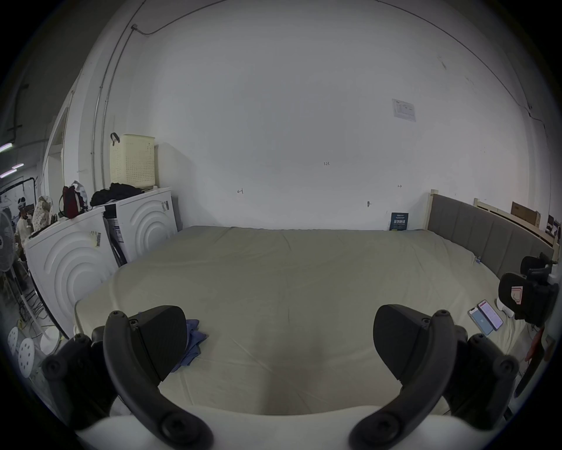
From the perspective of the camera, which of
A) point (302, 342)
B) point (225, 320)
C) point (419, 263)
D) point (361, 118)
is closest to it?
point (302, 342)

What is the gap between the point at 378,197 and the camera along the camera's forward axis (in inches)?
44.47

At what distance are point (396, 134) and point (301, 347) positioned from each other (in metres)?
1.440

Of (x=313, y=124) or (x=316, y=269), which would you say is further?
(x=313, y=124)

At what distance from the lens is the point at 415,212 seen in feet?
3.648

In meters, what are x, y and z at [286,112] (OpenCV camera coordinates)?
(0.037, -0.811, 1.023)

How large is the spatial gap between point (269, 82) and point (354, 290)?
1419 mm

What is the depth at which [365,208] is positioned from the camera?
3.830ft

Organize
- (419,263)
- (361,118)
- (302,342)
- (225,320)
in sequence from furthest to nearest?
(361,118) > (419,263) > (225,320) > (302,342)

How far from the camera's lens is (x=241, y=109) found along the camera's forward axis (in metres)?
1.041

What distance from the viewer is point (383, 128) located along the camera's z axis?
95.8 cm

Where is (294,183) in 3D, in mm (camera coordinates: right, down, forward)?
(93, -302, 1177)

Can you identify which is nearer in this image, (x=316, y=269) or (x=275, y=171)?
(x=316, y=269)

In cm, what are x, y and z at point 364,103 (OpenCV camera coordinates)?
(61.3, -90.2, 91.8)

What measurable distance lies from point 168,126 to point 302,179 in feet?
4.328

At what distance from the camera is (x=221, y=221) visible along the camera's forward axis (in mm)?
1336

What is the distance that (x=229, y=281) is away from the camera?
0.603 metres

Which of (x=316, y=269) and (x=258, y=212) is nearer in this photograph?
(x=316, y=269)

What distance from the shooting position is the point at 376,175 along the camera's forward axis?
42.54 inches

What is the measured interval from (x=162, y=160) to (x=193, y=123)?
1.511ft

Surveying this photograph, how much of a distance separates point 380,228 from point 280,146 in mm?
1001

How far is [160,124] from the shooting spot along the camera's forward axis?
1117 mm

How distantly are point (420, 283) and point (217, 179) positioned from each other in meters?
1.438
